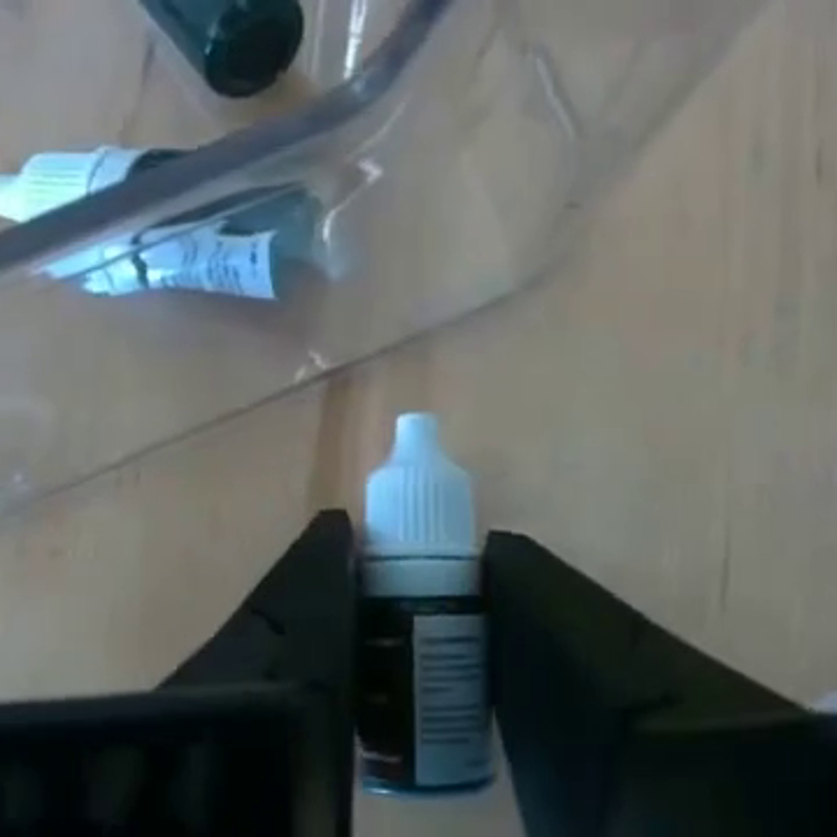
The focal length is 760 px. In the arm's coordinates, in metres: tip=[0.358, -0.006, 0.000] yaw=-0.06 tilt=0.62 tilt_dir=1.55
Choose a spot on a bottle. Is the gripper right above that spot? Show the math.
Bottle: pixel (419, 675)
Where the gripper would land: (439, 556)
Error right in the picture ≈ -0.004 m
Error up in the picture ≈ -0.016 m
Picture right, in the arm's axes = (cos(yaw), sin(yaw)) = (cos(-0.06), sin(-0.06)) = (0.998, -0.060)
Picture up, in the arm's axes = (-sin(yaw), cos(yaw)) = (0.060, 0.998)
Move = error right · picture right + error up · picture up = -0.004 · (0.998, -0.060) + (-0.016) · (0.060, 0.998) = (-0.005, -0.016) m
Goal = tip + move = (0.358, -0.006) + (-0.005, -0.016) = (0.353, -0.022) m
Length of the move = √((-0.005)² + (-0.016)²) = 0.017 m
Lined up (within 0.02 m)? 0.017 < 0.02, so yes
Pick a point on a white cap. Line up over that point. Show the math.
White cap: pixel (419, 505)
Where the gripper would land: (439, 556)
Error right in the picture ≈ -0.003 m
Error up in the picture ≈ 0.004 m
Picture right, in the arm's axes = (cos(yaw), sin(yaw)) = (cos(-0.06), sin(-0.06)) = (0.998, -0.060)
Picture up, in the arm's axes = (-sin(yaw), cos(yaw)) = (0.060, 0.998)
Move = error right · picture right + error up · picture up = -0.003 · (0.998, -0.060) + 0.004 · (0.060, 0.998) = (-0.003, 0.004) m
Goal = tip + move = (0.358, -0.006) + (-0.003, 0.004) = (0.355, -0.002) m
Length of the move = √((-0.003)² + 0.004²) = 0.005 m
Lined up to begin with (within 0.02 m)? 0.005 < 0.02, so yes
